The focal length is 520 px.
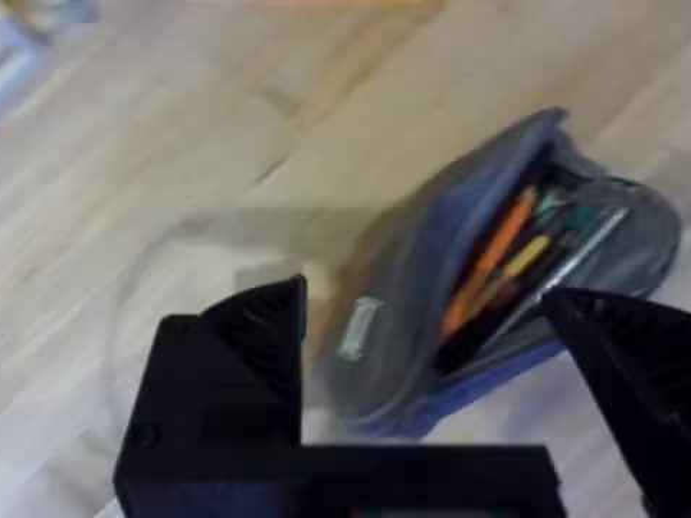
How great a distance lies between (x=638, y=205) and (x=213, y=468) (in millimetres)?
300

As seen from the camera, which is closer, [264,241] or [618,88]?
[264,241]

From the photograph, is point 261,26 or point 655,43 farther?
point 655,43

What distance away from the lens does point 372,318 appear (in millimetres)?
313

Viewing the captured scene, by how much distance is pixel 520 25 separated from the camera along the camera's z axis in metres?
0.385

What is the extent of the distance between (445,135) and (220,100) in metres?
0.158

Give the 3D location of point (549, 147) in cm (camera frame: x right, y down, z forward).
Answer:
(12.0, -6.6, 32.2)

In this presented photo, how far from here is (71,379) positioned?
1.089 feet

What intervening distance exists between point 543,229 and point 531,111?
0.093 meters

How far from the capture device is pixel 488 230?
12.91 inches

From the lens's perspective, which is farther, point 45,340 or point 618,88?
point 618,88

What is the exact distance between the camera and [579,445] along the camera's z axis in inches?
14.41

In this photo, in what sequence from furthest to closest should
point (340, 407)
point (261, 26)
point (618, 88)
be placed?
point (618, 88) > point (261, 26) > point (340, 407)

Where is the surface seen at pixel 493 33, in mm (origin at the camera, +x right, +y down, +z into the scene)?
(104, -160, 382)

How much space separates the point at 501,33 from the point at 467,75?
0.132 ft

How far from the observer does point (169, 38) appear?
1.170ft

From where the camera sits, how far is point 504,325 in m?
0.311

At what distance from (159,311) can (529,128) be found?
0.254 metres

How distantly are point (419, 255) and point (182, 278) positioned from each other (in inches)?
6.33

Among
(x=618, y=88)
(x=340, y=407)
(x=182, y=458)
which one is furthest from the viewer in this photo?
(x=618, y=88)

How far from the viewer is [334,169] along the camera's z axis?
1.188 feet

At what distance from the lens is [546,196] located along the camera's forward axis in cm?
35.3

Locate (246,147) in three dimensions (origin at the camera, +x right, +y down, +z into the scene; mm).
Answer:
(-68, -76, 356)
